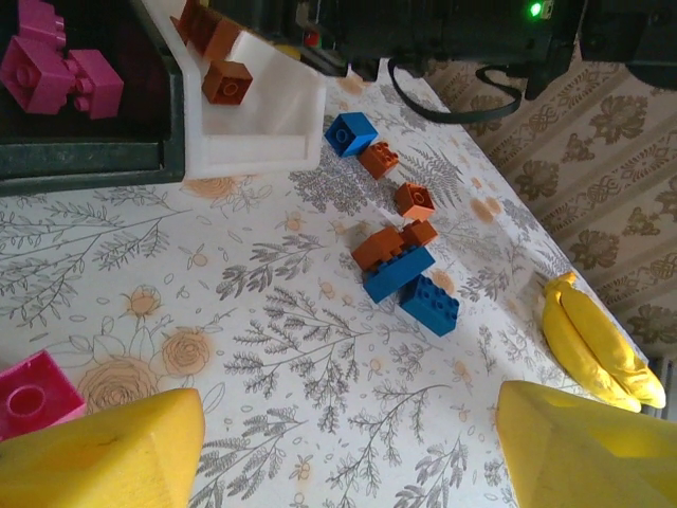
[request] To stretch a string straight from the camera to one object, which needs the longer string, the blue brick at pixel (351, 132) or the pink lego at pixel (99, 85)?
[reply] the blue brick
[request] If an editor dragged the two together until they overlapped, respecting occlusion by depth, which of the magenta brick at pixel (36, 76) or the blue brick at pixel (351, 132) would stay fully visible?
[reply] the magenta brick
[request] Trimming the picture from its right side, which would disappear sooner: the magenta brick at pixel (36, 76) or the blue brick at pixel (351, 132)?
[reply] the blue brick
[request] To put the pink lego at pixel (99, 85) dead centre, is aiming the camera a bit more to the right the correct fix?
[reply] no
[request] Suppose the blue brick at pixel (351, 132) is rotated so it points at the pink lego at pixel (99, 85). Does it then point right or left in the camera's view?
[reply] left
